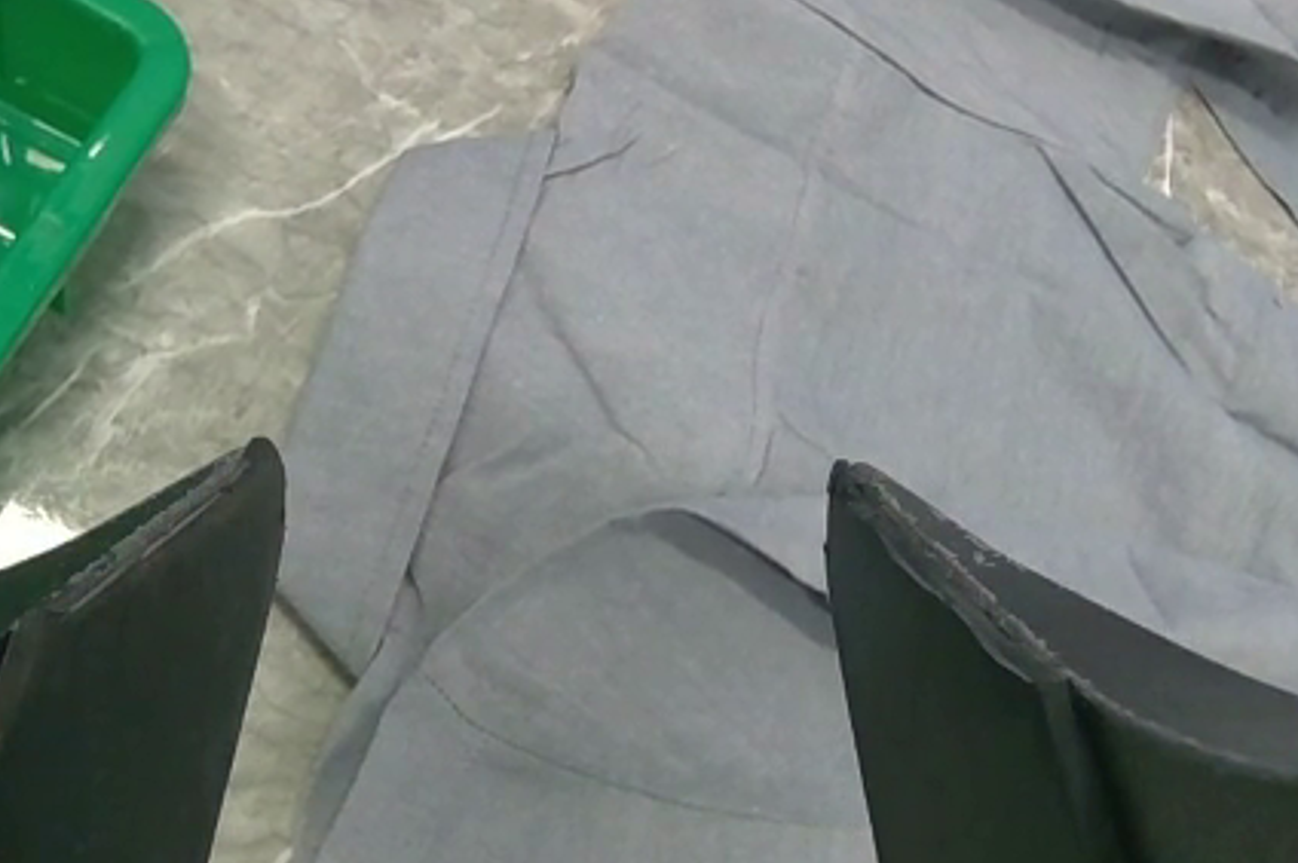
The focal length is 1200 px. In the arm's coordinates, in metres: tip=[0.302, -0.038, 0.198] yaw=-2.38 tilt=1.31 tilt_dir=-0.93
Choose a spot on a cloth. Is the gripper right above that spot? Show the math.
Cloth: pixel (837, 212)
Going straight down, the gripper lands at: (276, 663)
Error right in the image ≈ 0.174 m
Error up in the image ≈ 0.166 m
Image right, in the arm's axes = (cos(yaw), sin(yaw)) = (cos(-2.38), sin(-2.38)) = (-0.724, -0.690)
Image up, in the arm's axes = (-sin(yaw), cos(yaw)) = (0.690, -0.724)
Move = error right · image right + error up · image up = 0.174 · (-0.724, -0.690) + 0.166 · (0.690, -0.724) = (-0.011, -0.240) m
Goal = tip + move = (0.302, -0.038) + (-0.011, -0.240) = (0.291, -0.278) m
Length of the move = √((-0.011)² + (-0.240)²) = 0.240 m
Lined up (within 0.02 m)? 0.240 ≥ 0.02, so no
